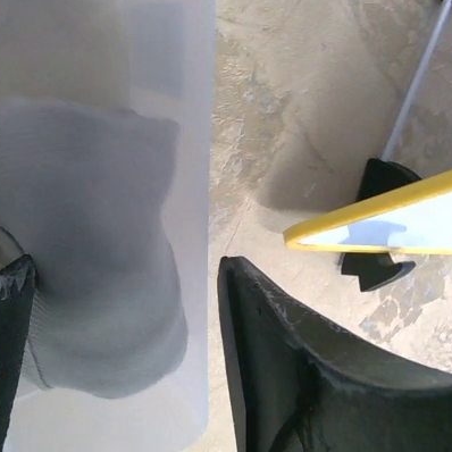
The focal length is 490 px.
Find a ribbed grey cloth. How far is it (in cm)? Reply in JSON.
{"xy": [66, 167], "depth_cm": 14.8}
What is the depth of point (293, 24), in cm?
21.6
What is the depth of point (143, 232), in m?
0.160
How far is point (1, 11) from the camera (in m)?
0.158
